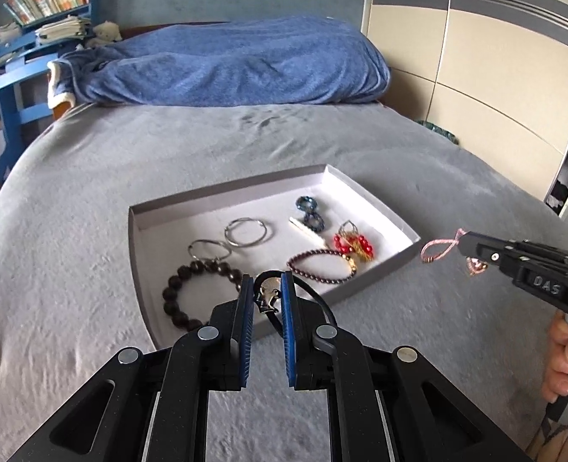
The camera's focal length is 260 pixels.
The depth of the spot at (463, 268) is 29 cm.
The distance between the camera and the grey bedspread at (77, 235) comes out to 26 cm.
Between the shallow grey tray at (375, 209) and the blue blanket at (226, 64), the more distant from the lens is the blue blanket.
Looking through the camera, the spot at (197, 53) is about 84 cm away.
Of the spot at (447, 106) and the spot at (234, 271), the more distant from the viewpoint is the spot at (447, 106).
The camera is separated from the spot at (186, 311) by 22 cm.
